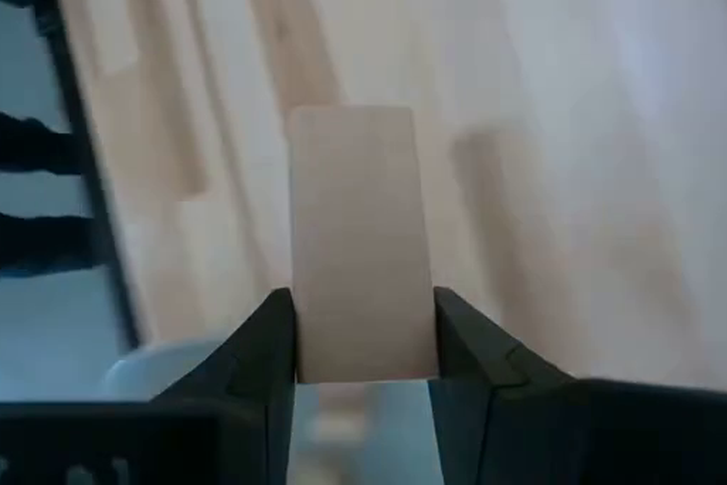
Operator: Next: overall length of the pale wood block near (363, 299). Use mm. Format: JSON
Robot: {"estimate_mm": 63}
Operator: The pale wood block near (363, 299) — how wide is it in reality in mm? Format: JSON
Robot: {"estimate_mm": 29}
